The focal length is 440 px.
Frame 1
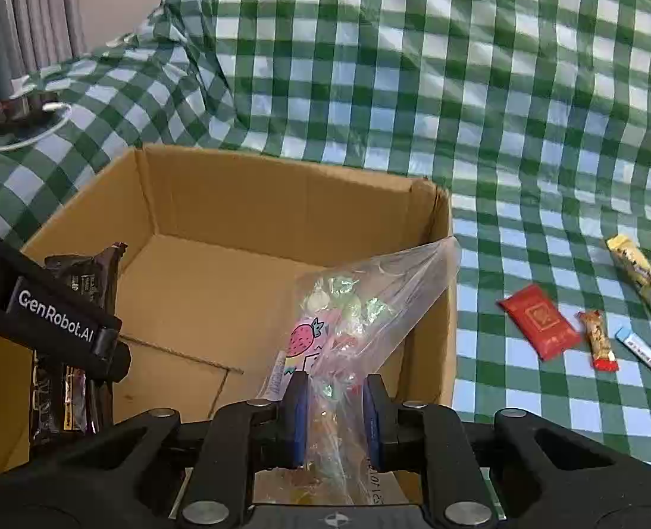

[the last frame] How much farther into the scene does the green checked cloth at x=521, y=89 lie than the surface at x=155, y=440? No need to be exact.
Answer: 456 mm.
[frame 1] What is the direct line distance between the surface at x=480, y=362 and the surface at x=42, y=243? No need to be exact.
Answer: 374 mm.
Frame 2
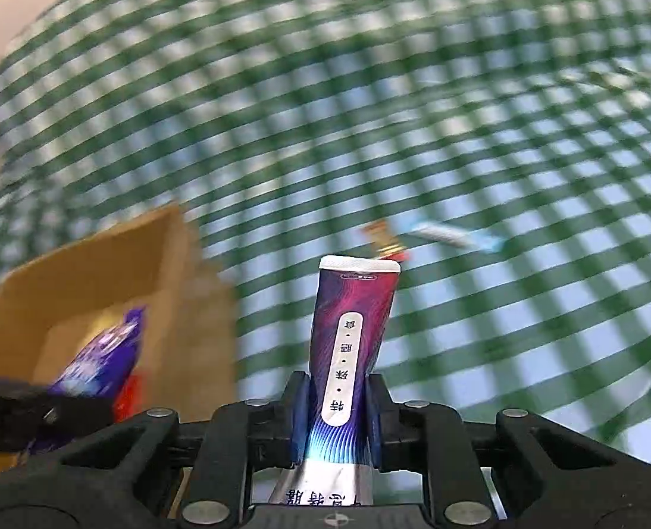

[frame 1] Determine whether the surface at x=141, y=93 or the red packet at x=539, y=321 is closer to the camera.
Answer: The red packet at x=539, y=321.
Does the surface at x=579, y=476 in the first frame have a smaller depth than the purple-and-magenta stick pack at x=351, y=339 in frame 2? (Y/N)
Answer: Y.
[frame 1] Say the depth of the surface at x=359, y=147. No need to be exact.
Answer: 627 mm.
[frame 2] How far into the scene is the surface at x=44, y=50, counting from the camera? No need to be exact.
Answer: 603 mm.
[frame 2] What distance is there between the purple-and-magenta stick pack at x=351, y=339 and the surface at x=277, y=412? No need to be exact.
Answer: 48 mm.
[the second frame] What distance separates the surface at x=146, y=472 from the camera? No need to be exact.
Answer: 66 mm.
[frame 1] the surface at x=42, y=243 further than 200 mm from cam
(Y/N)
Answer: Y.
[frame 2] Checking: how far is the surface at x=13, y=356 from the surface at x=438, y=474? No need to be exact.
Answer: 544 mm.
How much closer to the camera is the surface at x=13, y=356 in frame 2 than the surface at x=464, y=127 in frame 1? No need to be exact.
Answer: 146 mm.
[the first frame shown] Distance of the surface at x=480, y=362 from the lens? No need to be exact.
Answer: 374 mm.
